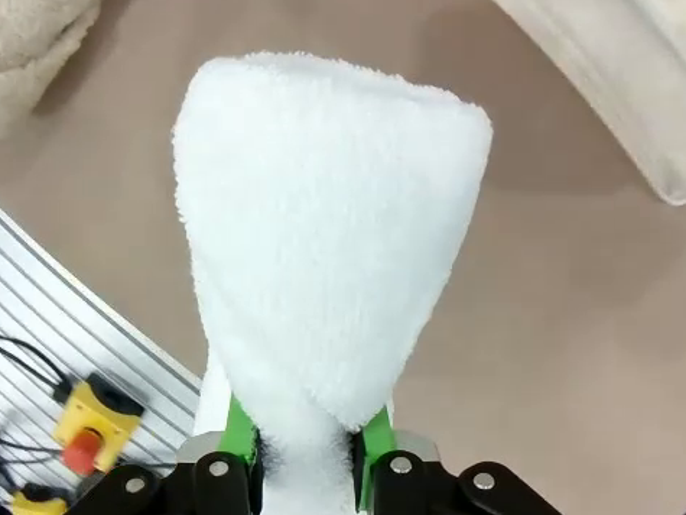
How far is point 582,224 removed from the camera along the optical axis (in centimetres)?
31.8

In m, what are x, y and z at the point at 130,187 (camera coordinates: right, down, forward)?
(-0.136, -0.046, 0.319)

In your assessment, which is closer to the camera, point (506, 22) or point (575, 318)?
point (506, 22)

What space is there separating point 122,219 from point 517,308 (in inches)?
10.58

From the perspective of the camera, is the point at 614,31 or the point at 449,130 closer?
the point at 449,130

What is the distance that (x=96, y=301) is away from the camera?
19.88 inches

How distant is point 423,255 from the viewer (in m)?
0.104

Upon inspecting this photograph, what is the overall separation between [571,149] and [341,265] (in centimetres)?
25.6

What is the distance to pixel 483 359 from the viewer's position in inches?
13.79

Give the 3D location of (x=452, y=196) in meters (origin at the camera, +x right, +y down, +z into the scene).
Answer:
(0.021, -0.012, 0.099)

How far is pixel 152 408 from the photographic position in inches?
21.43

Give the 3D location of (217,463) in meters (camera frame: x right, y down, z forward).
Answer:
(-0.026, 0.043, 0.103)

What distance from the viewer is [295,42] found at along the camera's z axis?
0.289 metres

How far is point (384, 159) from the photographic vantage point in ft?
0.311

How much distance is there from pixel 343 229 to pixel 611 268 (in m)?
0.292

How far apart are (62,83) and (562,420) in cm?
42.8

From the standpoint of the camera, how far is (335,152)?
94 millimetres

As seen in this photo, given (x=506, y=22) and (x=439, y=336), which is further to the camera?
(x=439, y=336)

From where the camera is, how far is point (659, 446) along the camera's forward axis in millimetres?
374

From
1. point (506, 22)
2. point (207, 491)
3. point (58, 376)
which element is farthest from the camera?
point (58, 376)

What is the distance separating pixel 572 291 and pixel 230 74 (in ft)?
0.989

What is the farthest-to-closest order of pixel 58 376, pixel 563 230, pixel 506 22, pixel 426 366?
1. pixel 58 376
2. pixel 426 366
3. pixel 563 230
4. pixel 506 22

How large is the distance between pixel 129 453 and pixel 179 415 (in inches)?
3.98
